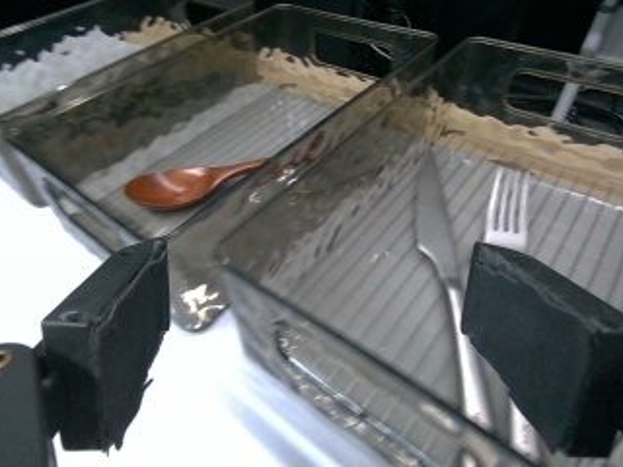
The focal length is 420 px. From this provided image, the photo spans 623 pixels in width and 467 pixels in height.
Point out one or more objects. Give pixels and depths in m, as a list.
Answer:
- fork [507,207]: 0.287 m
- red-brown spoon [195,179]: 0.295 m
- knife [440,234]: 0.273 m

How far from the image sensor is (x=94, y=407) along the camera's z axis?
0.062 m

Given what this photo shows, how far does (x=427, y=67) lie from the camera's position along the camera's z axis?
0.308 metres

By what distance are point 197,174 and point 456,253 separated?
18.1 centimetres

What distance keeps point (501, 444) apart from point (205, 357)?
0.146 metres

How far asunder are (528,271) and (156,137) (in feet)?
1.045

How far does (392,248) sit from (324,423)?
116 mm

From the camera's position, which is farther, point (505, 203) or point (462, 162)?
point (462, 162)

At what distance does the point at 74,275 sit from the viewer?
0.258 m

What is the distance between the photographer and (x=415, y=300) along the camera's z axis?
24.1 cm

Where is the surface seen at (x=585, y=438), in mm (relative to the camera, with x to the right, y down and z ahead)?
(44, 33, 72)

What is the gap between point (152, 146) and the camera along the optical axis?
13.32 inches

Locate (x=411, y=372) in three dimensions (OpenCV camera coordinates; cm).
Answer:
(4.9, 6.8, 21.2)

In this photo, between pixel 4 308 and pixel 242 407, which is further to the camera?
pixel 4 308

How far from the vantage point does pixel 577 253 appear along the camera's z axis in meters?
0.262

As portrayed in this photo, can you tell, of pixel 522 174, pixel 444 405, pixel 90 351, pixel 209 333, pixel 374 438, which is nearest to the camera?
pixel 90 351

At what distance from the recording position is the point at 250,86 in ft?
1.328

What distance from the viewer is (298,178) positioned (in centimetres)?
21.6
